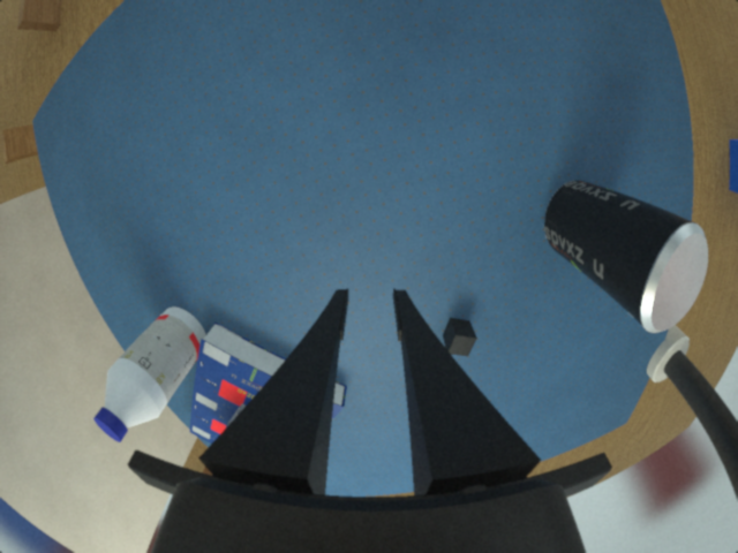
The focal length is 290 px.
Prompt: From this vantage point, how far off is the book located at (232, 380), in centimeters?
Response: 25.2 cm

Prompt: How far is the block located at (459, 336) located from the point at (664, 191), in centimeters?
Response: 27.0 cm

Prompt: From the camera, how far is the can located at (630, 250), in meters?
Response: 0.103 m

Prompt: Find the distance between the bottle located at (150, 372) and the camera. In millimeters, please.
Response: 181 mm

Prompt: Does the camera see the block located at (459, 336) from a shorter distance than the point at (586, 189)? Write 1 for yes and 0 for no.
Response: 0

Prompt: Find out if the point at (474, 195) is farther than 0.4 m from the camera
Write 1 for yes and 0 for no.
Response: 0

